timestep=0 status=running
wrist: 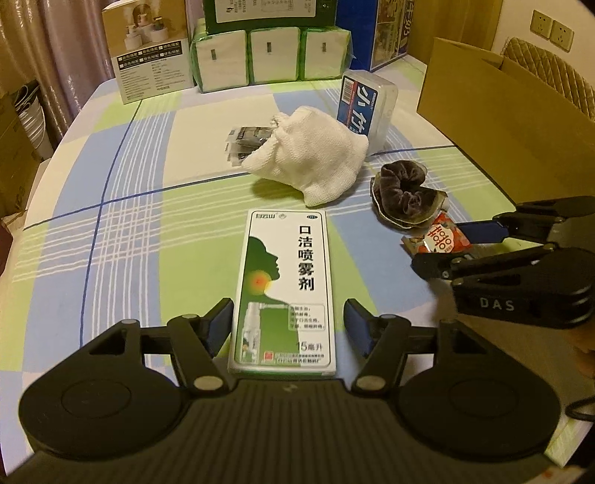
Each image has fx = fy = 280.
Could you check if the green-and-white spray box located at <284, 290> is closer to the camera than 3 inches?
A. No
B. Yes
A. No
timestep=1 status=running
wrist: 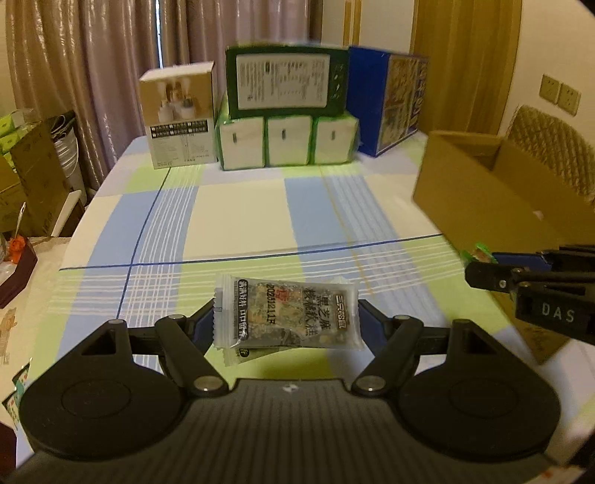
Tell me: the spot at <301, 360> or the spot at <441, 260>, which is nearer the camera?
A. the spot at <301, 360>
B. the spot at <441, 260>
A. the spot at <301, 360>
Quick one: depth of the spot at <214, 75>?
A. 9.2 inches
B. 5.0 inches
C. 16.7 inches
C. 16.7 inches
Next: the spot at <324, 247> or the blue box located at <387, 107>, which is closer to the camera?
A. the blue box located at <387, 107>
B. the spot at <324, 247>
B. the spot at <324, 247>
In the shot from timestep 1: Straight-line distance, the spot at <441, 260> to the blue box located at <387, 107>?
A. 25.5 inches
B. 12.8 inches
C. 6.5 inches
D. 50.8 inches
B. 12.8 inches
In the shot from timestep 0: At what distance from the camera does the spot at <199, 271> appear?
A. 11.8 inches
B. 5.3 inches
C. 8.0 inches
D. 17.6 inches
C. 8.0 inches
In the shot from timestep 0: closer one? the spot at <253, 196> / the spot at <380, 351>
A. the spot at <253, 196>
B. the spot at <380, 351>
B. the spot at <380, 351>
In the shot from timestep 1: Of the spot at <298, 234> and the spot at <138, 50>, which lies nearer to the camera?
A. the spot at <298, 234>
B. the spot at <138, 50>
A. the spot at <298, 234>
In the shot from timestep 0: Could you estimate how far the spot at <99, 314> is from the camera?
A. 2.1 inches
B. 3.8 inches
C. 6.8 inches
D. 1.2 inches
C. 6.8 inches
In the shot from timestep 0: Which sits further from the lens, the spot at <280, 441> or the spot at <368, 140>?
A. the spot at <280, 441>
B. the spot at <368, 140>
B. the spot at <368, 140>
